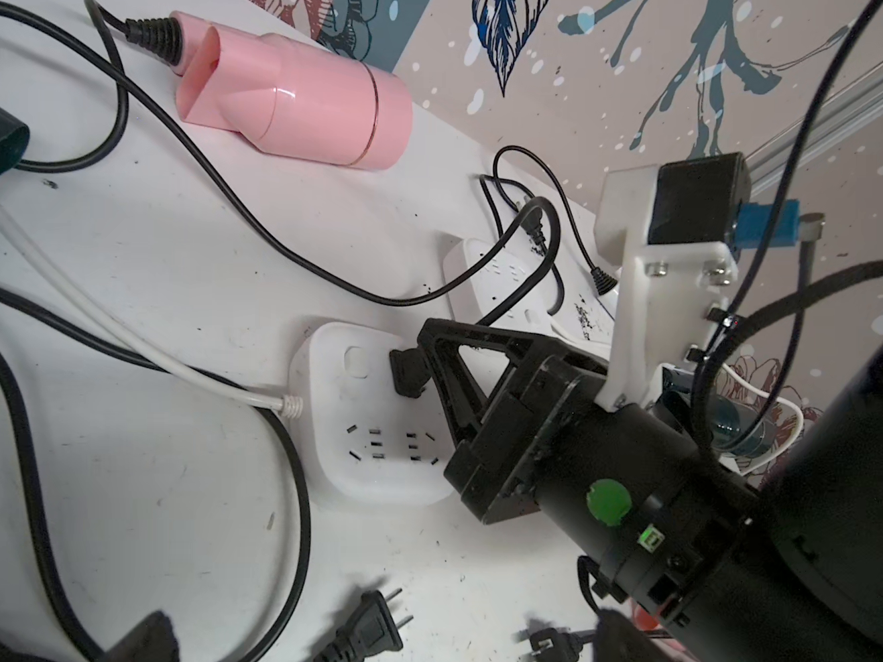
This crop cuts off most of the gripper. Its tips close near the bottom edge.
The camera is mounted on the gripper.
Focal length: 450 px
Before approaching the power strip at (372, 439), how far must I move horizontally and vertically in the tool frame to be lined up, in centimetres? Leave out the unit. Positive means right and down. (-0.4, 4.8)
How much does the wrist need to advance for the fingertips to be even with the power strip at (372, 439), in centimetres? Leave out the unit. 13.8
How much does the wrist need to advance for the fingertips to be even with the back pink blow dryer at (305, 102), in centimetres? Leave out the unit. 27.0
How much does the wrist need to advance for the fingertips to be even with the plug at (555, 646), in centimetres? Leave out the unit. 11.3
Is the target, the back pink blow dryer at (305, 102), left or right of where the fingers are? left
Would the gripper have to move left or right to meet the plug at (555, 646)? right
